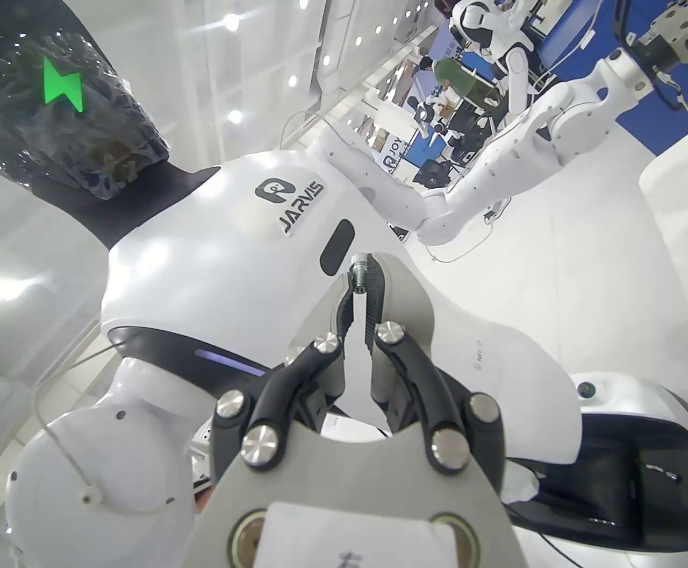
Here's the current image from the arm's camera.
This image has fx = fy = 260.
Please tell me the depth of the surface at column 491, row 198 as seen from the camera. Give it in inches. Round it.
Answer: About 20 in from the camera.
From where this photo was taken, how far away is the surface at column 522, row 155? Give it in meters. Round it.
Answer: I'd estimate 0.42 m.
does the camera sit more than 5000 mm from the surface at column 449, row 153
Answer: no
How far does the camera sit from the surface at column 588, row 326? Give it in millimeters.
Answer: It's roughly 1143 mm from the lens.
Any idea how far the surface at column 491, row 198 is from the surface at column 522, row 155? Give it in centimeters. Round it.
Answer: About 10 cm.
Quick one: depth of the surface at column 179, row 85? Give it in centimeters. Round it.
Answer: Around 326 cm.
